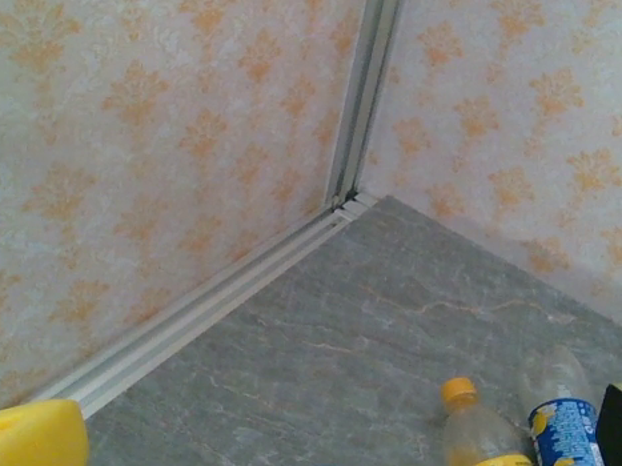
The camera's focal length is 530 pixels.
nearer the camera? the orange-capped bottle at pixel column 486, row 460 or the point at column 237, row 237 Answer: orange-capped bottle at pixel column 486, row 460
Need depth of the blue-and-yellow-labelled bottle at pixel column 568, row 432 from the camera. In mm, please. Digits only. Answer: 423
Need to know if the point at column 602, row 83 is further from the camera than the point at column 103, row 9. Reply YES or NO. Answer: YES
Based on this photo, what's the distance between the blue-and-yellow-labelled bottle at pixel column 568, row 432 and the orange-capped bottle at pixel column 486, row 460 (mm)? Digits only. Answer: 84
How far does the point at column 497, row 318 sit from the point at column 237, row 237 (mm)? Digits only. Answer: 318
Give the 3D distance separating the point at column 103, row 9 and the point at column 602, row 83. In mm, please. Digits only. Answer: 461
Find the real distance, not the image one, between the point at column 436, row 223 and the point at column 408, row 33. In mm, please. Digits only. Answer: 248
